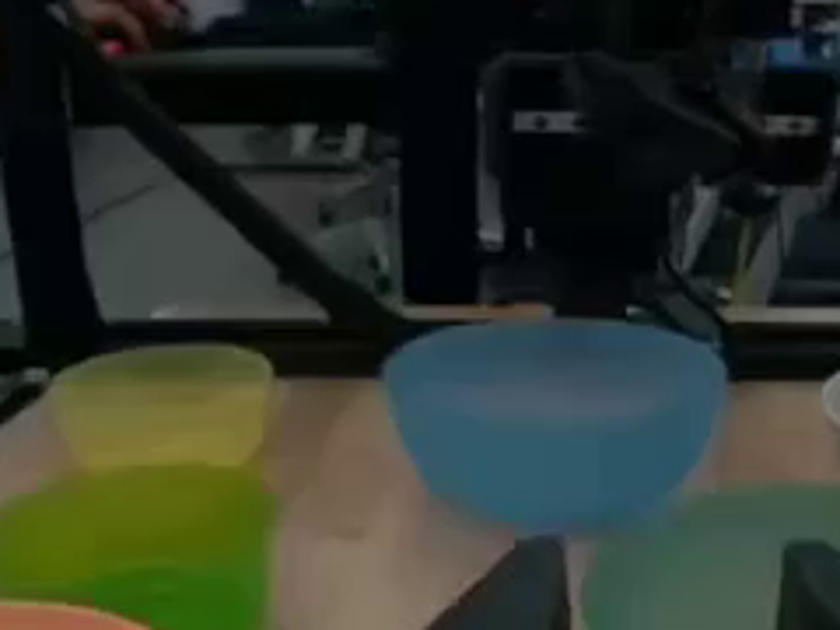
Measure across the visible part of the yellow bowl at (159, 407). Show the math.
Real size ≈ 12.2 cm
Edges: (54, 412), (271, 402)
Size in the image = √((271 - 54)² + (412 - 402)²) = 217 px
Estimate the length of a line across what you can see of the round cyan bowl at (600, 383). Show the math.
Real size ≈ 15.2 cm
Edges: (397, 427), (715, 427)
Size in the image = 715 - 397 = 318 px
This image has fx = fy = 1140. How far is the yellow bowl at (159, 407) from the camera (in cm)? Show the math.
Depth = focal length · real size / size in the image = 1140 · 12.2 / 217 = 64.1 cm
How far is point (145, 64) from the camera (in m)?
0.978
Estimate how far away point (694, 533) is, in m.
0.424
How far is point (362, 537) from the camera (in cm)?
53.1
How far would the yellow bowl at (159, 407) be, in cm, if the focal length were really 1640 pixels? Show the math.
Depth = focal length · real size / size in the image = 1640 · 12.2 / 217 = 92.2 cm
